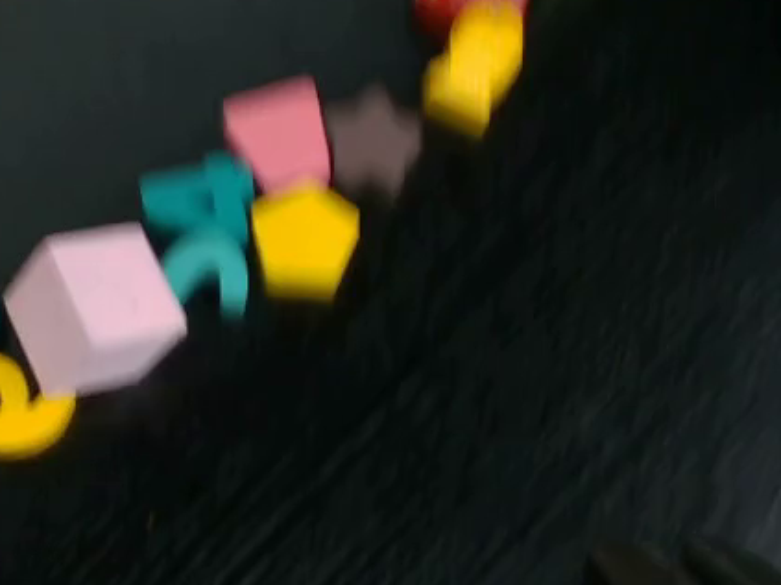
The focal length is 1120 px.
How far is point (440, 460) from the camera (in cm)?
34.5
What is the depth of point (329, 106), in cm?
39.2
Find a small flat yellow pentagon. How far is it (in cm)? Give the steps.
Location: (307, 240)
Endpoints: (305, 187), (305, 299)
Span in the image = 299 - 187 = 112 px
True span: about 3.6 cm
Depth = focal length * true span / span in the image = 1120 * 3.6 / 112 = 36.0 cm
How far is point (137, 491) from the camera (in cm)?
34.0
